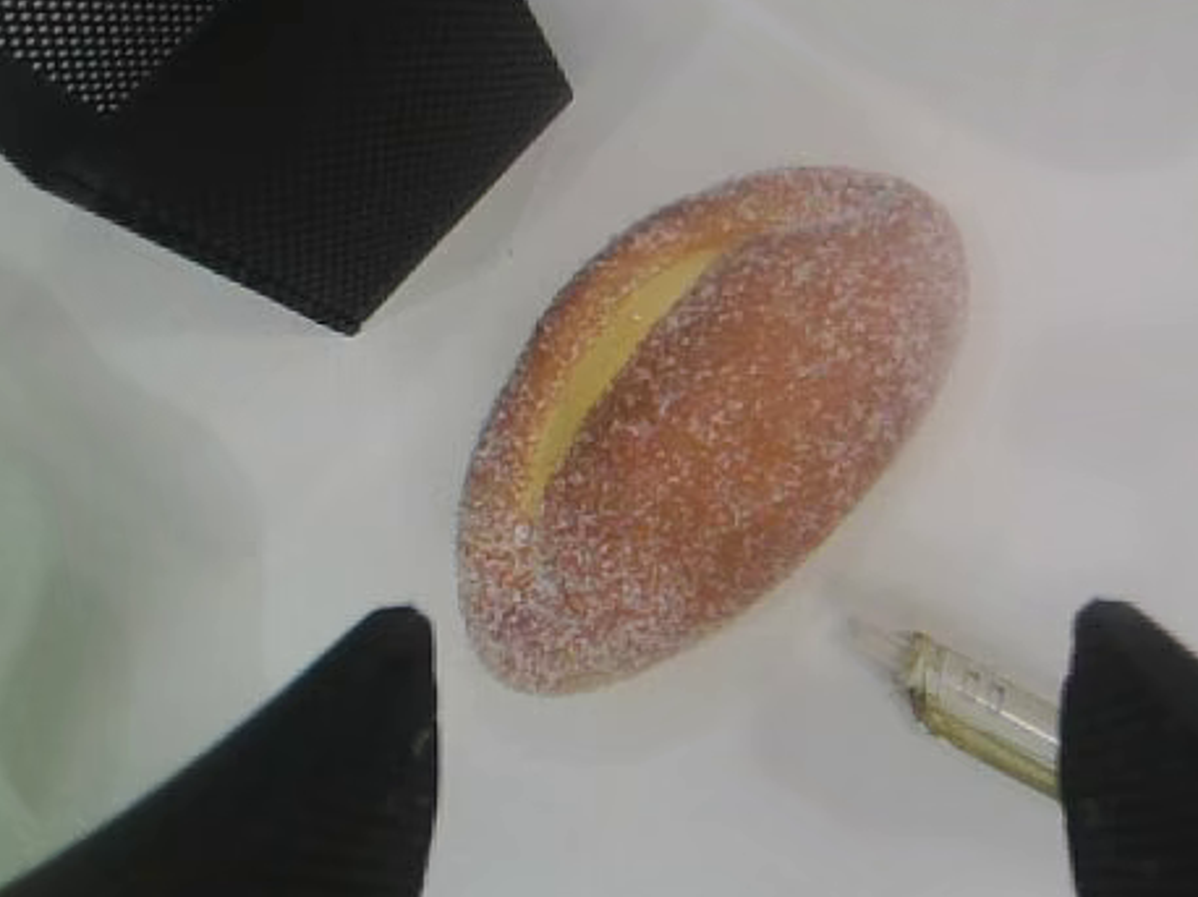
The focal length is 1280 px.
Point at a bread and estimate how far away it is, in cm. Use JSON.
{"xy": [731, 372], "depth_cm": 19.9}
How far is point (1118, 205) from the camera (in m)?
0.264
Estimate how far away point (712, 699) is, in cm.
25.2
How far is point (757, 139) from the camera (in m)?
0.272
